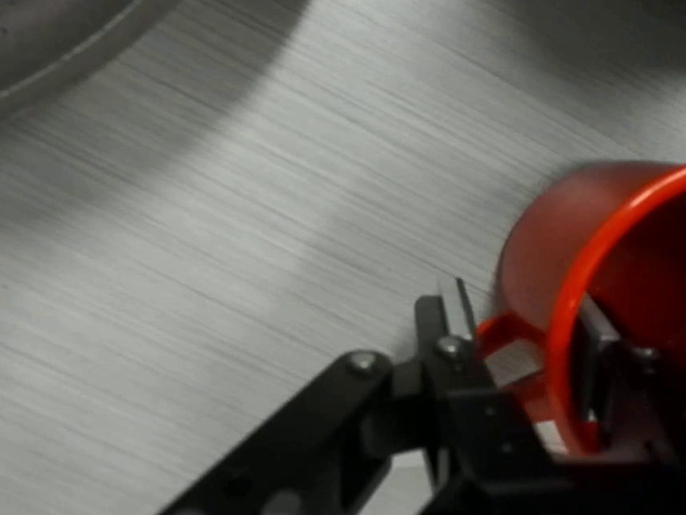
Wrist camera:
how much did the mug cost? can't tell from the photo
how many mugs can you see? there's one mug.
Quick sanity check: pixel (214, 170) more than 100 mm out from the camera? Format: JSON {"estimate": true}
Camera distance of pixel (363, 208) (millimeters)? A rough figure will do. Format: JSON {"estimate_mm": 207}
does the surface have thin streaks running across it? yes, it's covered in thin streaks.
